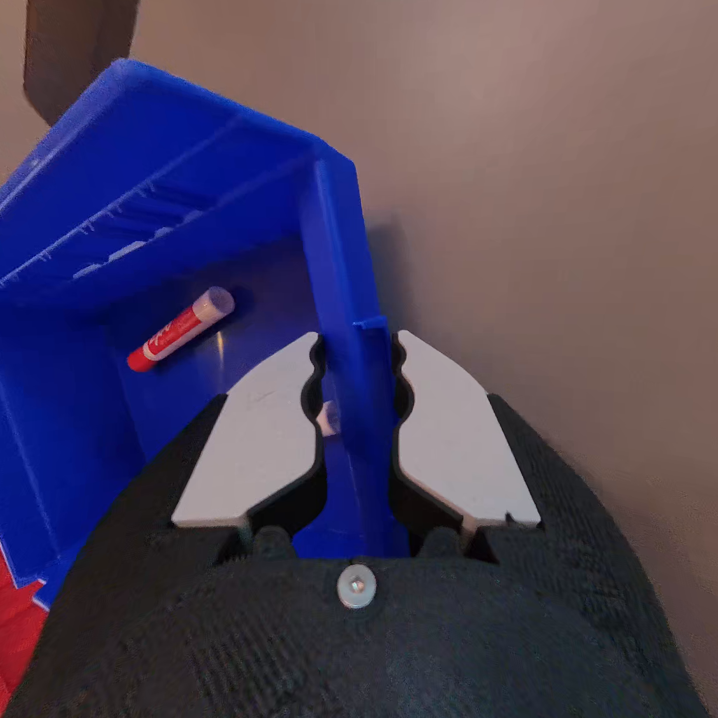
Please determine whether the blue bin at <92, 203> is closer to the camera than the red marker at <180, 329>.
Yes

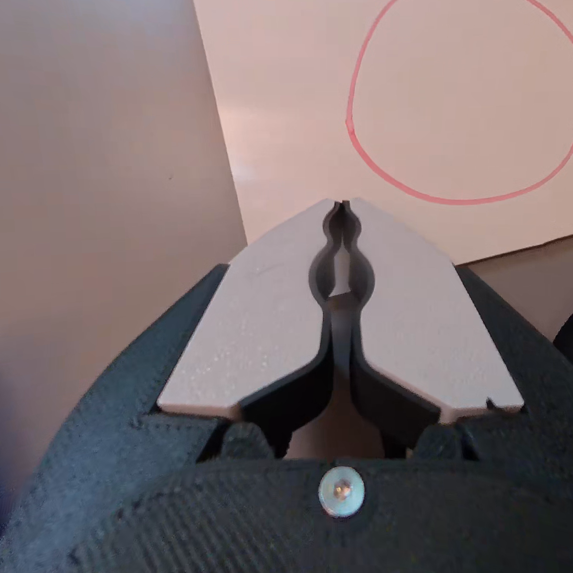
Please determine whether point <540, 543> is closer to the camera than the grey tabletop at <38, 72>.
Yes

